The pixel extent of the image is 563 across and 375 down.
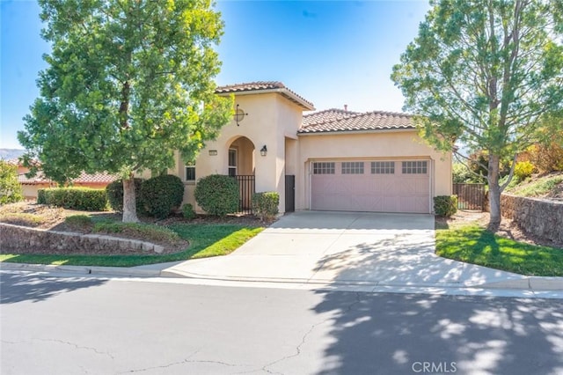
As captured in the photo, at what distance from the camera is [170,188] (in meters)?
15.0

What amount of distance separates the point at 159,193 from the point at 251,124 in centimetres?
442

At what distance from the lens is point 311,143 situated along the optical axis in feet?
57.0

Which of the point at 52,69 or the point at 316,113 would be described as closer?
the point at 52,69

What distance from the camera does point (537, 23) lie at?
35.4 feet

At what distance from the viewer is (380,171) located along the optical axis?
16609 millimetres

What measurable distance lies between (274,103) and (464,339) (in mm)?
11793

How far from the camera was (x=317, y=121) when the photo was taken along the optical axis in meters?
19.3

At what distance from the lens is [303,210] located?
17.3m

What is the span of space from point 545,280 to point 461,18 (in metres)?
7.51

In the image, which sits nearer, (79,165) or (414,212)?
(79,165)

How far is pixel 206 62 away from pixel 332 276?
319 inches

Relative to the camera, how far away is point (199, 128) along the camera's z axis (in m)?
12.6

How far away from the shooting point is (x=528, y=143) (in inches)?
429

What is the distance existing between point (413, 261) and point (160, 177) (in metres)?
10.1

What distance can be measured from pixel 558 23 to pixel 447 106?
3.49 meters

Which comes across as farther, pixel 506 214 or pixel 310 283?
pixel 506 214

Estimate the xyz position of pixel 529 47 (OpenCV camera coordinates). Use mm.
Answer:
(7013, -3973, 11078)

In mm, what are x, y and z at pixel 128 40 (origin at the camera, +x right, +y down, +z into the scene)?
(-4322, -4173, 11078)

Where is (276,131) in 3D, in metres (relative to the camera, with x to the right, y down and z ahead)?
(-0.19, -2.16, 15.13)

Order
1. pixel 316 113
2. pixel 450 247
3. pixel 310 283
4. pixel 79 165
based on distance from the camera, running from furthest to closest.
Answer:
pixel 316 113, pixel 79 165, pixel 450 247, pixel 310 283

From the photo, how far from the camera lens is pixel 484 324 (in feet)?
17.0

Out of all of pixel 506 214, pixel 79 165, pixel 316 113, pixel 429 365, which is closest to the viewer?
pixel 429 365
